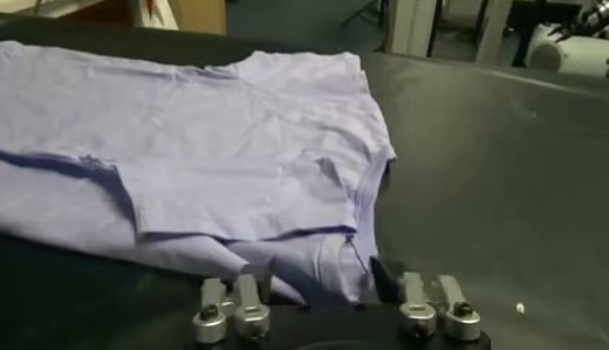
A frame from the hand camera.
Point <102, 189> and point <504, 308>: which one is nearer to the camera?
Point <504, 308> is closer to the camera.
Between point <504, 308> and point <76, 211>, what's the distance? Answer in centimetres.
My estimate is 31.0 cm.
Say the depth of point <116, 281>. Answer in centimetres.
26.2 cm.
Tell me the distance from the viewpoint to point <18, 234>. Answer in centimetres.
It's roughly 27.9 cm from the lens.
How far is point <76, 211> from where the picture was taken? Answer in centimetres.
29.0 cm from the camera.
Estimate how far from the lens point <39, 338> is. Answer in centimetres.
Somewhere near 22.2 cm.
